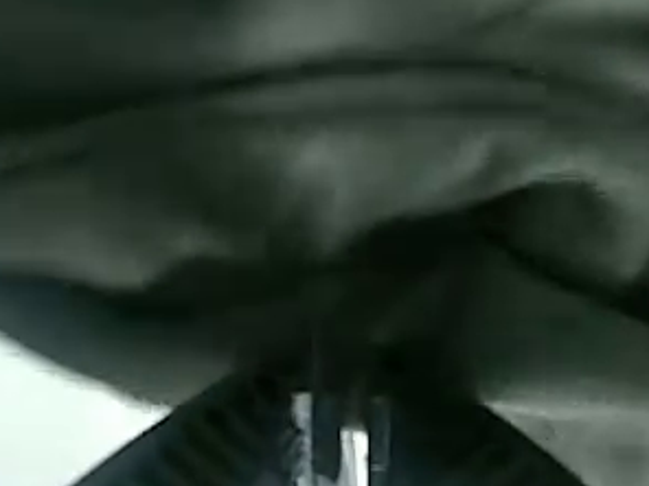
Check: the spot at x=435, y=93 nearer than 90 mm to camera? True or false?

false

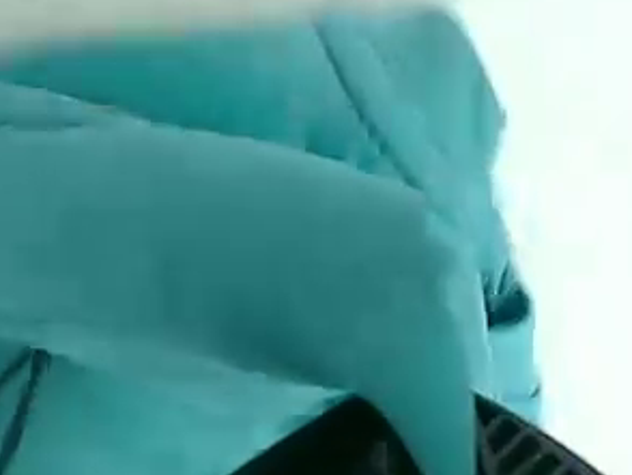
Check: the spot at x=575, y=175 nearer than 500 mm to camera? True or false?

true

